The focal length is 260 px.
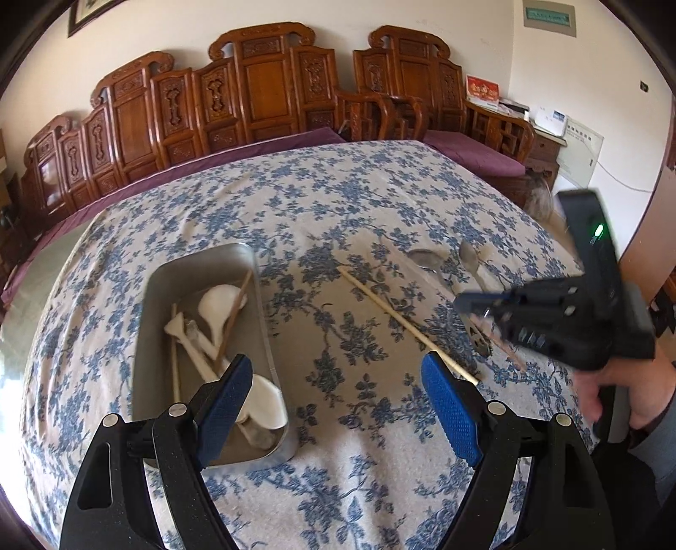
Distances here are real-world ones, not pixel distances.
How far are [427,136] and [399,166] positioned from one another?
0.73m

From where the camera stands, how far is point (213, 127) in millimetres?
964

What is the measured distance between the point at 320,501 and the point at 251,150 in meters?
1.16

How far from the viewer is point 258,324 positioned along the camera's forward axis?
0.25 m

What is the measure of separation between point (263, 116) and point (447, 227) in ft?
3.63

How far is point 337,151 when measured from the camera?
59.0 cm

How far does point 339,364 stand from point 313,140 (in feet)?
3.45

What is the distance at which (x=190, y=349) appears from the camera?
207mm

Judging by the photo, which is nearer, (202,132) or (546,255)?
(546,255)

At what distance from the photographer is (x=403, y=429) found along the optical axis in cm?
18.1

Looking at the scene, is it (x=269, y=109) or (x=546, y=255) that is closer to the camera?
(x=546, y=255)

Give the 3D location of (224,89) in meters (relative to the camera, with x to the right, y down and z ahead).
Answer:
(-0.538, -0.936, 0.877)

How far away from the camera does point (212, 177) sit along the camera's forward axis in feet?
1.70

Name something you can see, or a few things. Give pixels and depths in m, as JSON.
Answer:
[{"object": "metal tray", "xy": [148, 338], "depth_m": 0.190}, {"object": "pale chopstick", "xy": [405, 323], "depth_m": 0.245}]

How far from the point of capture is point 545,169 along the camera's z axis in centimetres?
110.5

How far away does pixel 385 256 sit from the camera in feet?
1.04

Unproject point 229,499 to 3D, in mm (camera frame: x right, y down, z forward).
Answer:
(-83, 163, 137)

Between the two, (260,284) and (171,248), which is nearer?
(260,284)
